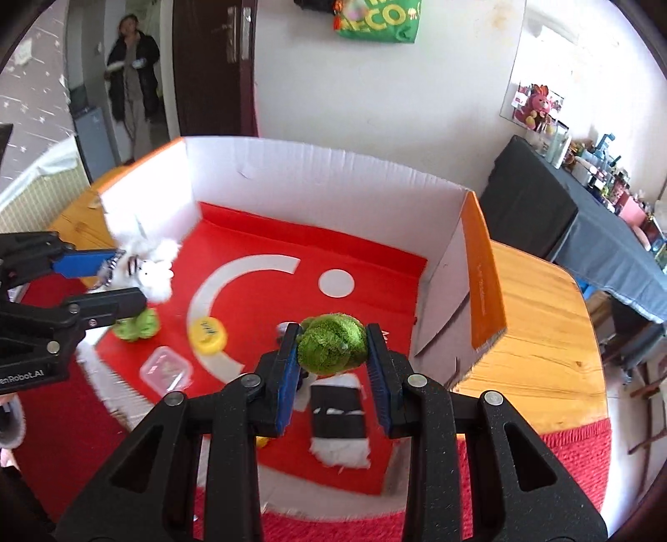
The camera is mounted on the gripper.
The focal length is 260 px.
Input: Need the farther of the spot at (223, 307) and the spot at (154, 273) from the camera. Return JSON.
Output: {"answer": "spot at (223, 307)"}
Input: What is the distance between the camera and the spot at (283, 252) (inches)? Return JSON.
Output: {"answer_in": 10.2}
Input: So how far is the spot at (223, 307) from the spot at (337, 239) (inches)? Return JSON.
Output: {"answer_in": 4.9}
